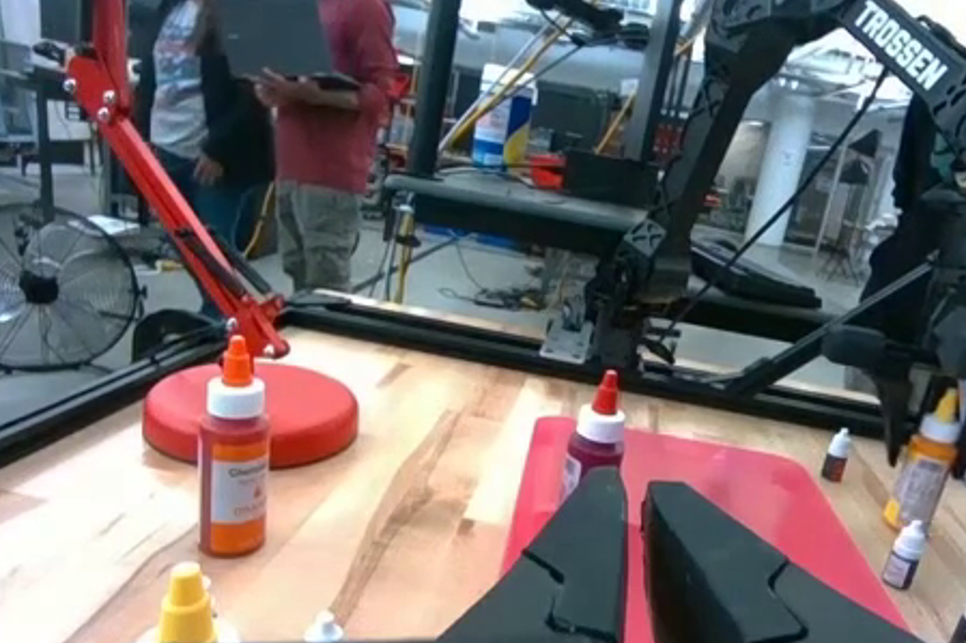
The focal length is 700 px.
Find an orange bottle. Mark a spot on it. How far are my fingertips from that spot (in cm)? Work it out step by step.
Where the fingertips would meet: pixel (642, 503), depth ≈ 11.0 cm
Orange bottle: pixel (235, 426), depth ≈ 36.1 cm
Ahead = object depth - fingertip depth = 36.1 - 11.0 = 25.1 cm
Right of the fingertips ≈ -18.8 cm
Down from the fingertips ≈ 0.5 cm
Total distance = √(ahead² + right² + down²) = √(25.1² + (-18.8)² + 0.5²) = 31.4 cm
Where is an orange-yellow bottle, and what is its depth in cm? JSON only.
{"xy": [924, 474], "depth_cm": 49.3}
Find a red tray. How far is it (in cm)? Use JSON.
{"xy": [756, 482], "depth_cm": 52.6}
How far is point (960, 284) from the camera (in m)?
0.485
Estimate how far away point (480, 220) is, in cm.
108.3
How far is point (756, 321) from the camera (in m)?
1.027
